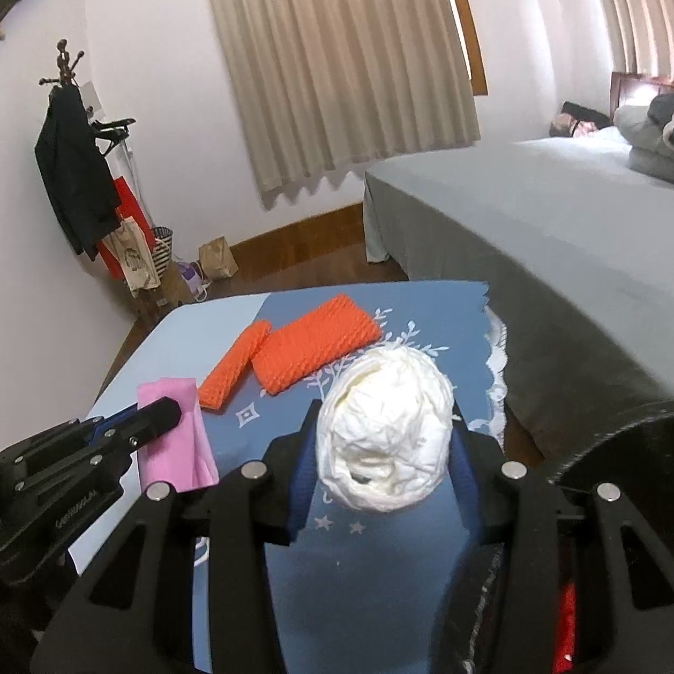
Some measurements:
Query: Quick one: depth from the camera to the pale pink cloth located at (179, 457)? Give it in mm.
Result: 149 millimetres
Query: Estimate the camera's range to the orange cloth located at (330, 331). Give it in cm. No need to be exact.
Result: 37 centimetres
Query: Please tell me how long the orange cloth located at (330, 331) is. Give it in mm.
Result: 144 millimetres
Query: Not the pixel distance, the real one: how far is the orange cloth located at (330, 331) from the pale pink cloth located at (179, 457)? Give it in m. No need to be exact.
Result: 0.24 metres
